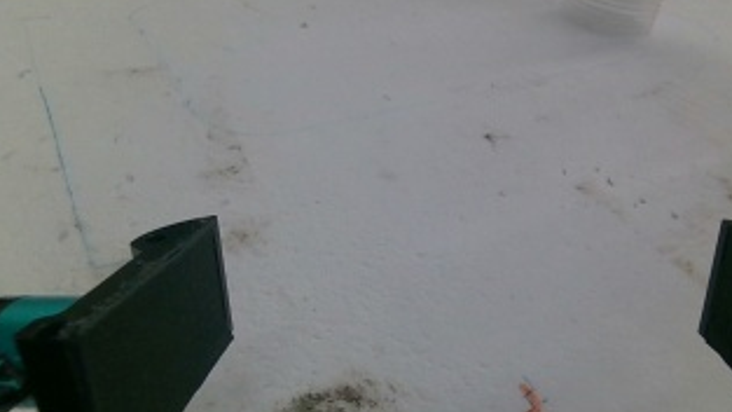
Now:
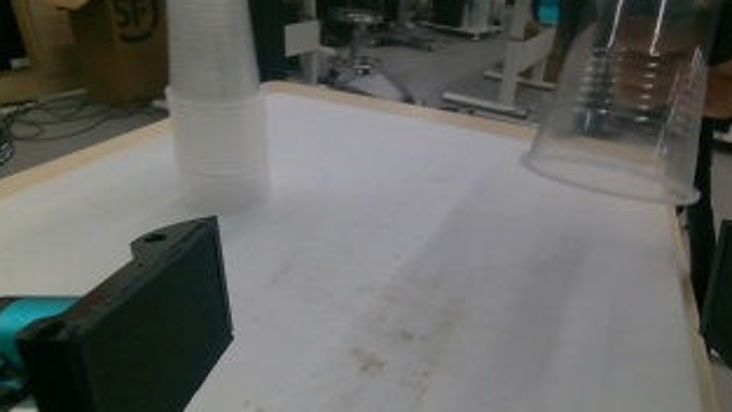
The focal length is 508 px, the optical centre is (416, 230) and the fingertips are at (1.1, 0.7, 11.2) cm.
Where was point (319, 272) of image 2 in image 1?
[691, 106]
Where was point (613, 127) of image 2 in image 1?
out of view
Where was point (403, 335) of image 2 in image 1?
out of view
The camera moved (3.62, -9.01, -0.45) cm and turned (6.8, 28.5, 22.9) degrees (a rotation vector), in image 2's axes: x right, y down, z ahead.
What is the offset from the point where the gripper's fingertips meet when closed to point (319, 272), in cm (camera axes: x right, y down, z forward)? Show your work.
In image 1: (691, 106)
Lens distortion: small
With the camera's turn undone = (691, 106) rotated by (-6.8, -28.5, -22.9) degrees = (370, 139)
Disparity in y = 139 - 272 = -133 px
Pixels from centre = 139 - 230 = -91 px
Depth = (focal length * move down - pixels from centre * move ahead) / disparity = (508 * (-9.01) - (-91) * (-0.45)) / (-133) = (-4577.08 - 40.95) / (-133) = -4618.03 / (-133) = 34.7 cm
Right of the camera = (x - centre x) * depth / focal length = (319 - 416) * 34.7 / 508 = -6.6 cm
Down from the camera = (y - centre y) * depth / focal length = (272 - 230) * 34.7 / 508 = 2.9 cm
Offset = (right, down, depth) - fingertips = (-6.6, 2.9, 34.7) - (1.1, 0.7, 11.2) = (-7.7, 2.2, 23.5) cm
Between the fingers? no
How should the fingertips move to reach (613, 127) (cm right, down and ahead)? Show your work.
In image 1: out of view, so can't triangulate
Estimated depth ≈ 17.5 cm
Right of the camera = (x - centre x) * depth / focal length = (613 - 416) * 17.5 / 508 = 6.8 cm
Down from the camera = (y - centre y) * depth / focal length = (127 - 230) * 17.5 / 508 = -3.5 cm
Offset = (right, down, depth) - fingertips = (6.8, -3.5, 17.5) - (1.1, 0.7, 11.2) = (5.7, -4.2, 6.3) cm
Between the fingers? no
